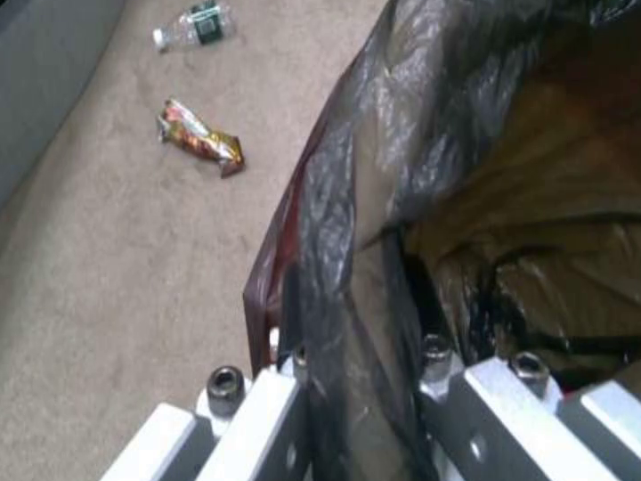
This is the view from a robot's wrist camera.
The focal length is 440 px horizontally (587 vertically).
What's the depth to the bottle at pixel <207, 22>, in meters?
The distance between the lens and the bottle at pixel <207, 22> is 1.045 m.

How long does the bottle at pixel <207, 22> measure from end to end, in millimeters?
In the real world, the longest dimension of the bottle at pixel <207, 22> is about 192 mm.

